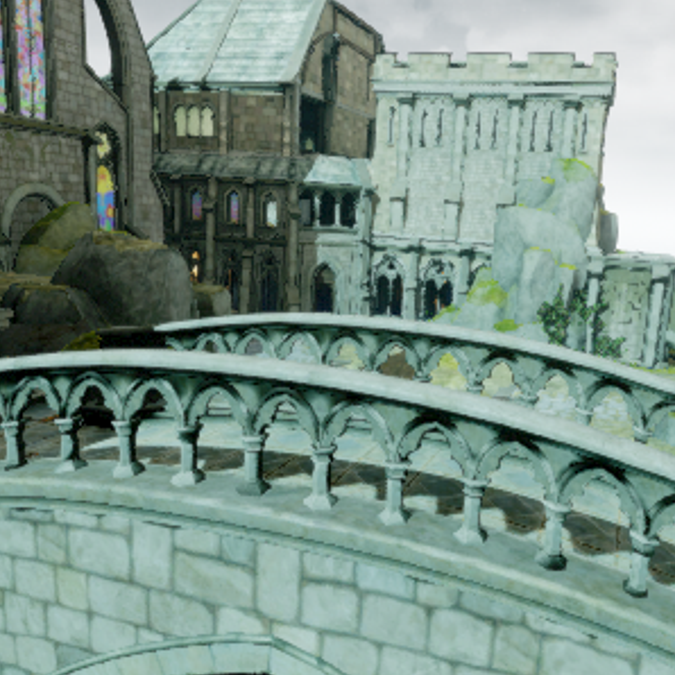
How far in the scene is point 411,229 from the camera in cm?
4447

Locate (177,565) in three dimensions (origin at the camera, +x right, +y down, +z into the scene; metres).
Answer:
(-1.44, 2.11, 6.79)

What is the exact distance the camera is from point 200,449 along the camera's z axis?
8.85 metres

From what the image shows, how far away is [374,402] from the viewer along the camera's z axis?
19.5ft

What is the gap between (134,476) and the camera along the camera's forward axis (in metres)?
7.02

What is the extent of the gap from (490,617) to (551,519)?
0.95 metres

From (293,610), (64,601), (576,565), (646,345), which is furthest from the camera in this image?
(646,345)

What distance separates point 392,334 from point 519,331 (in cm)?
3228

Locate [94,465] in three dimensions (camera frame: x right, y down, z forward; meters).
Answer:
(-2.39, 1.28, 7.44)

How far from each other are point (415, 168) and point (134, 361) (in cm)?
3943

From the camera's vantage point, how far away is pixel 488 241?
140ft

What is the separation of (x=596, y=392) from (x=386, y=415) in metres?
3.48

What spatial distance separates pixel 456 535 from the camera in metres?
5.82

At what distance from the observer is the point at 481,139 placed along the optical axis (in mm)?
42437

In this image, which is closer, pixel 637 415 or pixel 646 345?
pixel 637 415

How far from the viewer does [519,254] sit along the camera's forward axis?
4043 centimetres

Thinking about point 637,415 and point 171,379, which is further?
point 637,415

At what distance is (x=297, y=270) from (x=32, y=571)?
3734cm

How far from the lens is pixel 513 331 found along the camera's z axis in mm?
39981

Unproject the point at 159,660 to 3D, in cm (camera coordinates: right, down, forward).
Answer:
(-167, 309, 701)

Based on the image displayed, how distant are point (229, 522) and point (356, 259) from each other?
39.9 meters

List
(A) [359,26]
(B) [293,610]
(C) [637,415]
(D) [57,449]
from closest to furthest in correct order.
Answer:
(B) [293,610] → (C) [637,415] → (D) [57,449] → (A) [359,26]

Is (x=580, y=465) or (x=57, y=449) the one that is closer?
(x=580, y=465)
